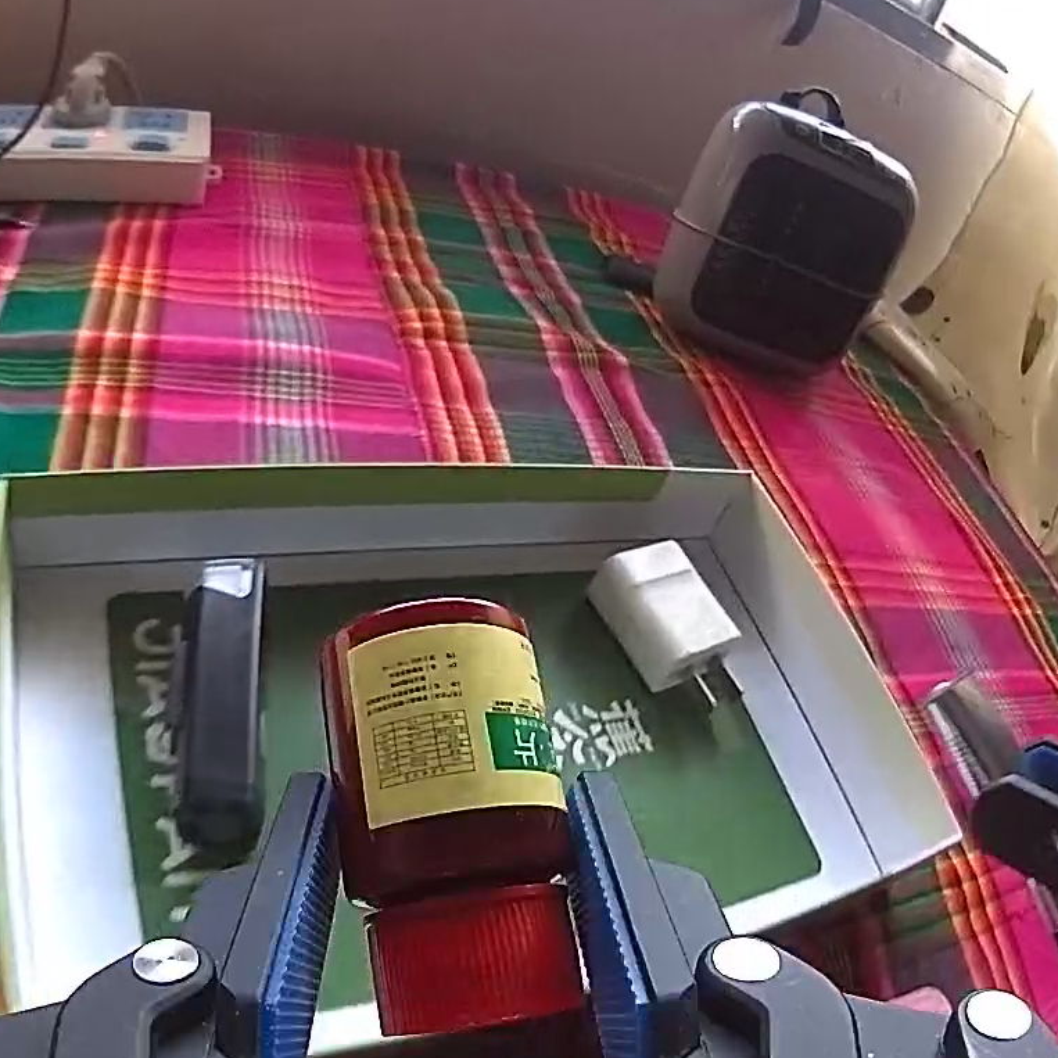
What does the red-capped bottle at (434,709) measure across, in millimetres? Approximately 29 mm
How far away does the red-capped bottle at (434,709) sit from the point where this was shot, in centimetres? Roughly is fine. Approximately 11 cm
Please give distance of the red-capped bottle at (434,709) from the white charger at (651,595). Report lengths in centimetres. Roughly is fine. Approximately 16 cm
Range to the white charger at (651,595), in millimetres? Approximately 254 mm
